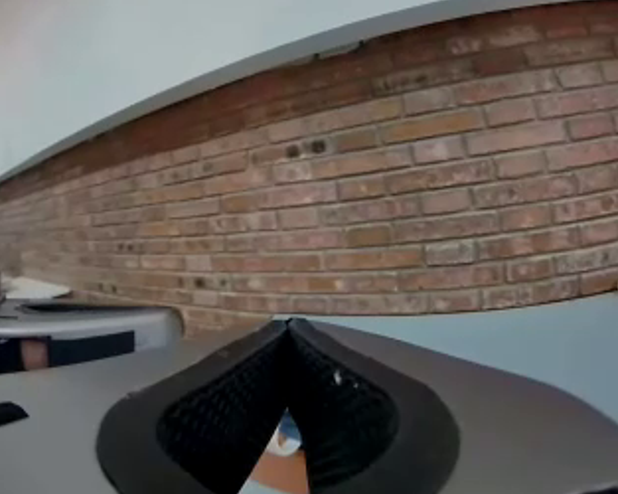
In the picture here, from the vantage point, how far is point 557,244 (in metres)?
0.570

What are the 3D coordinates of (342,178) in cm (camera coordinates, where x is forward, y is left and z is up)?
(70.3, -8.2, 16.1)

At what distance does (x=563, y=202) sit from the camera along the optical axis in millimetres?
546

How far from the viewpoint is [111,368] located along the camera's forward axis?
0.248 feet

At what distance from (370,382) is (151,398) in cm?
5.4

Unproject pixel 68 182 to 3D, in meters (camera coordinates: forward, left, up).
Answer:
(1.144, 1.140, 0.254)

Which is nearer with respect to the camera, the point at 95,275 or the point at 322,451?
the point at 322,451

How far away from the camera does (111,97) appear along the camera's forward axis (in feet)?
2.490

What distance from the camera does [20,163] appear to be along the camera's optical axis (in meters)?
1.108

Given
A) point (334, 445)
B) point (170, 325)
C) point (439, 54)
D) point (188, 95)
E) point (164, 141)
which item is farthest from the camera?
point (164, 141)

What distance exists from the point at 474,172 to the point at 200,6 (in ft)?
2.610

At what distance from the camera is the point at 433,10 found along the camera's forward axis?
45.5cm

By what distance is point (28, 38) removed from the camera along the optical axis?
3.098 feet

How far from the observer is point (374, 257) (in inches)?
28.37

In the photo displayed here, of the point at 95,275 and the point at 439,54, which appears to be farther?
the point at 95,275

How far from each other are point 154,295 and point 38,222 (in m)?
1.059

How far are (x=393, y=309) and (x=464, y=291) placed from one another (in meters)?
0.171

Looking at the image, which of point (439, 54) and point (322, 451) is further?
point (439, 54)

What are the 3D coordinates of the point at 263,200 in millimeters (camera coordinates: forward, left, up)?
(789, 121, 122)

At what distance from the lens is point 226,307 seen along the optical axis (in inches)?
35.95

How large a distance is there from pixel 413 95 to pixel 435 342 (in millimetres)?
531

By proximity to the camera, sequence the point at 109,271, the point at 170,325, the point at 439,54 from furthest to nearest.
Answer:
the point at 109,271 > the point at 439,54 > the point at 170,325

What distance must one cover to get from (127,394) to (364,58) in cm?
75.1
